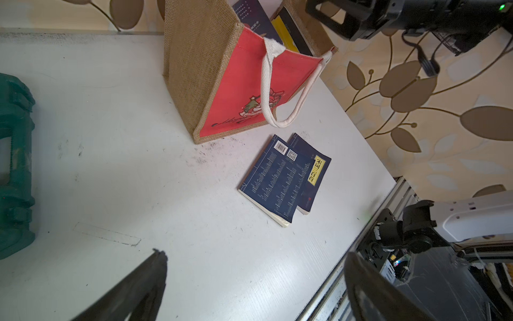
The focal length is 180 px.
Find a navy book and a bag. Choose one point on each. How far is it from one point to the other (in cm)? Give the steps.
Navy book: pixel (275, 181), depth ≈ 41.7 cm
Bag: pixel (221, 61), depth ≈ 24.6 cm
Difference in the image plane ≈ 19.6 cm
Depth difference = 41.7 - 24.6 = 17.1 cm
Straight-line distance = √(difference in the image plane² + depth difference²) = √(19.6² + 17.1²) = 26.0 cm
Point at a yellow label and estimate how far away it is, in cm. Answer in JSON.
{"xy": [319, 162], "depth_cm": 50.3}
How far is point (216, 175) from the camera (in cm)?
38.4
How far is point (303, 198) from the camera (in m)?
0.434
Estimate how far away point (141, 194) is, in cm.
31.6
